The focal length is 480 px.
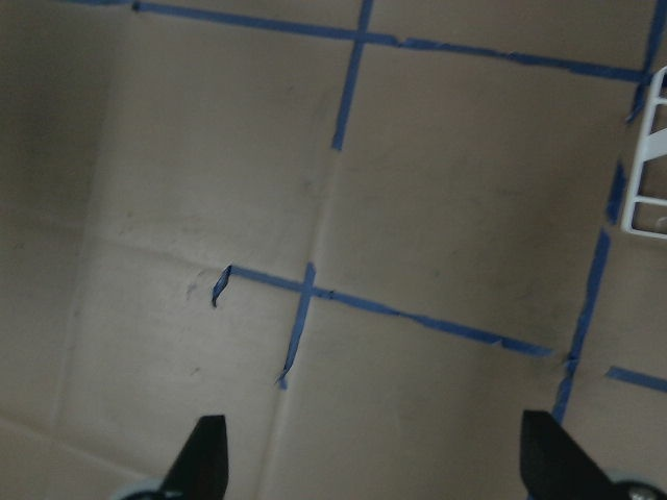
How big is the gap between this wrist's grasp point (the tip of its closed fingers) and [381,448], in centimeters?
35.2

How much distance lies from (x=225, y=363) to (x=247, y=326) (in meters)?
0.048

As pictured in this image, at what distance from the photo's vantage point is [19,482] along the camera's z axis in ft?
1.941

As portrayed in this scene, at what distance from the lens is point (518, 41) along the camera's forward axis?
1.370 feet

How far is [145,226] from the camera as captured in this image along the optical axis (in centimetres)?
51.7

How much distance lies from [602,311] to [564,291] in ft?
0.119

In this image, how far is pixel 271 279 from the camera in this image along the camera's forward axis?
49.1 cm

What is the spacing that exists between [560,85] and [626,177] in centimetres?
9.6

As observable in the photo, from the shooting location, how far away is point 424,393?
1.532 feet

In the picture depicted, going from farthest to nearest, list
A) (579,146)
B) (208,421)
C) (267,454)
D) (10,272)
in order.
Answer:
(10,272) > (267,454) > (579,146) > (208,421)

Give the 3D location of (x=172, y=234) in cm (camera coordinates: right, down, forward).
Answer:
(-17.2, -1.6, 51.1)

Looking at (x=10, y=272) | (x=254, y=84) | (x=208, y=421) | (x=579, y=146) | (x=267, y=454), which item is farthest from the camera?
(x=10, y=272)

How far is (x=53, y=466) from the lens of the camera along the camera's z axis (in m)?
0.577

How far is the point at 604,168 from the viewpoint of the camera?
0.412m

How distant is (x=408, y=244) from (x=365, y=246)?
0.134ft

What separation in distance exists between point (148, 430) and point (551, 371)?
428 millimetres

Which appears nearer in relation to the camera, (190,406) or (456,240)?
(456,240)

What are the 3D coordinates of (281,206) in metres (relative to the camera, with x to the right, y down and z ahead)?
(-0.053, -0.043, 0.481)

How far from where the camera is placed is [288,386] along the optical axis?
0.498 metres

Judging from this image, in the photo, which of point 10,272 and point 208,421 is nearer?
point 208,421

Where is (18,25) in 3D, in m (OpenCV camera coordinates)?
(-0.350, -0.247, 0.529)

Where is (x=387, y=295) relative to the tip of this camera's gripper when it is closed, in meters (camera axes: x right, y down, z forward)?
(0.038, -0.014, 0.306)

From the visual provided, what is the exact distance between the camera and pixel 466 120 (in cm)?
43.4

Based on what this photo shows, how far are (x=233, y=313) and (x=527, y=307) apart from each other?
0.287m

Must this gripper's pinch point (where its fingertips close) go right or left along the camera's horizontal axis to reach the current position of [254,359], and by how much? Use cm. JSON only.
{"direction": "left", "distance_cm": 9.6}

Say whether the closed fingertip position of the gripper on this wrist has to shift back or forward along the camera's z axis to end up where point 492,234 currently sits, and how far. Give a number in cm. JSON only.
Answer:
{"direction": "forward", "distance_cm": 27.8}
